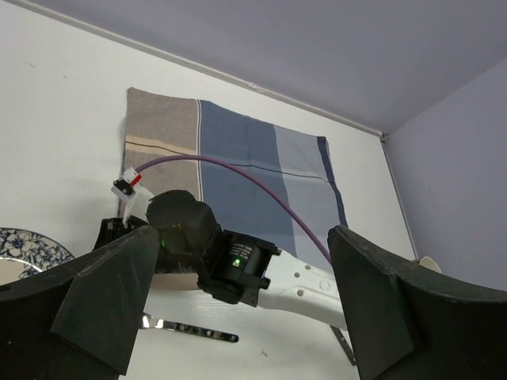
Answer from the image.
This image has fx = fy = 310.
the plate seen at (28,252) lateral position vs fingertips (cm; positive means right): -30.7
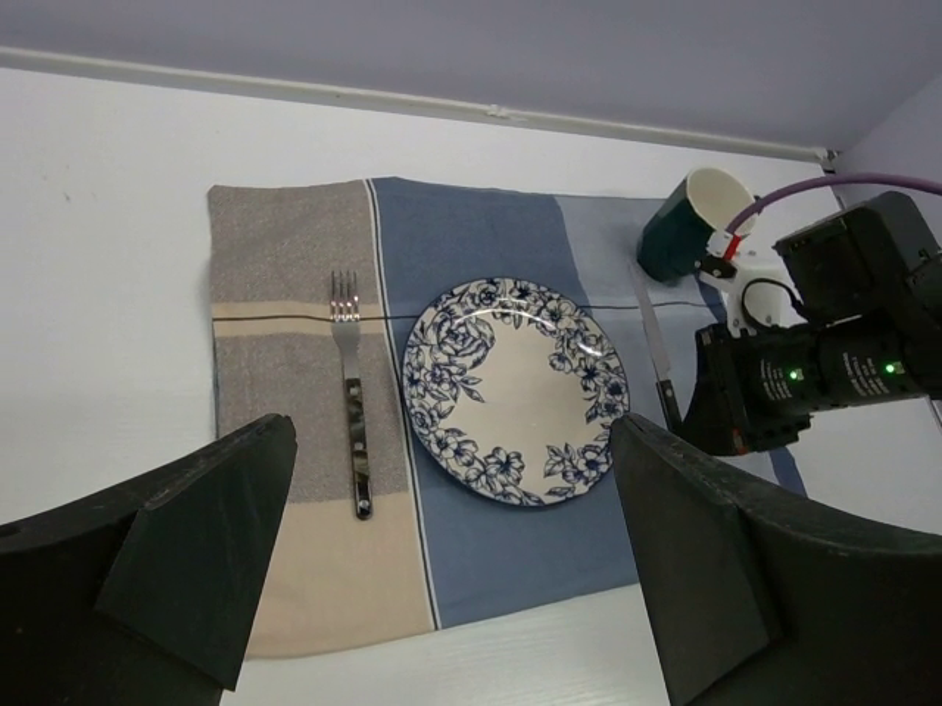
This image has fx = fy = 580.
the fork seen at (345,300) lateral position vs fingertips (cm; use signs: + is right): -10.7
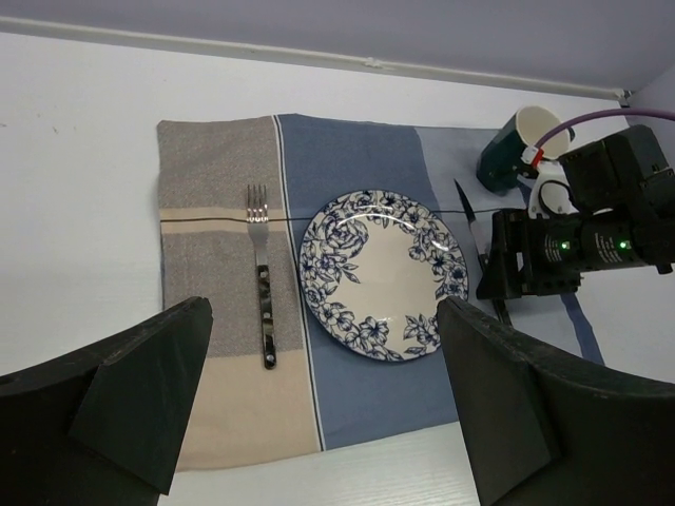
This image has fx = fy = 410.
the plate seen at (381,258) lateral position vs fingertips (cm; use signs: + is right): 5.7
